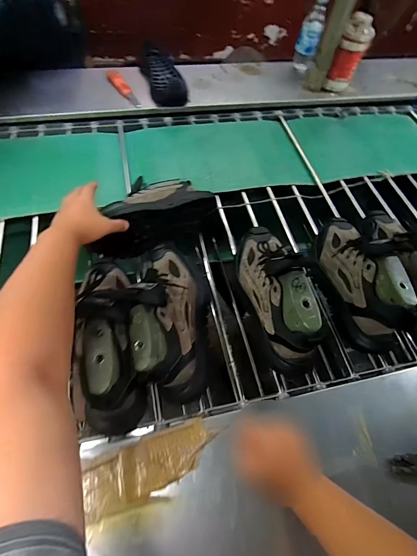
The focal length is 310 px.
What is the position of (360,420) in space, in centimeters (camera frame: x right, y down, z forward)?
(24.5, 23.0, 51.4)

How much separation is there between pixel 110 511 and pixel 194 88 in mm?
1088

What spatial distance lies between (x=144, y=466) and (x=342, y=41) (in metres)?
1.200

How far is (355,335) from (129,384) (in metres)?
0.409

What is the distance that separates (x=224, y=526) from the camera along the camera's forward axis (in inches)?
16.93

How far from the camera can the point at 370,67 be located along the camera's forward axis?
3.657ft

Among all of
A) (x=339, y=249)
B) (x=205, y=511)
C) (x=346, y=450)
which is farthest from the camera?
(x=339, y=249)

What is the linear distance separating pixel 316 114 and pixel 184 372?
98.8 cm

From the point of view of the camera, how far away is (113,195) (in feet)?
2.735

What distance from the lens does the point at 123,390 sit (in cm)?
43.5

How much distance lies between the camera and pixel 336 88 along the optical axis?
1.070m

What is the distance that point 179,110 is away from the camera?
942 millimetres

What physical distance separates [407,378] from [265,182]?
543 mm

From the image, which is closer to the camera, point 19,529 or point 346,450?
point 19,529

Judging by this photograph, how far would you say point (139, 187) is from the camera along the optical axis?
0.705 metres

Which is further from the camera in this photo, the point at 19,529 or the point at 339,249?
the point at 339,249

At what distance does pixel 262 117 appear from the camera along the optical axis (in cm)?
101.2

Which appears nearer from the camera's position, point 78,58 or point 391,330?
point 391,330

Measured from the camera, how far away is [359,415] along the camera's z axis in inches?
20.44

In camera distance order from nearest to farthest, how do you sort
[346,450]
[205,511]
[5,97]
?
[205,511] → [346,450] → [5,97]

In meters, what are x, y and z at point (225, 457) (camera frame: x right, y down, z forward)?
(0.025, 0.263, 0.462)

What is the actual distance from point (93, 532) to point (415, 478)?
450 mm

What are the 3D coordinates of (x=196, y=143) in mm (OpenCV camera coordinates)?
(-36, -385, 891)
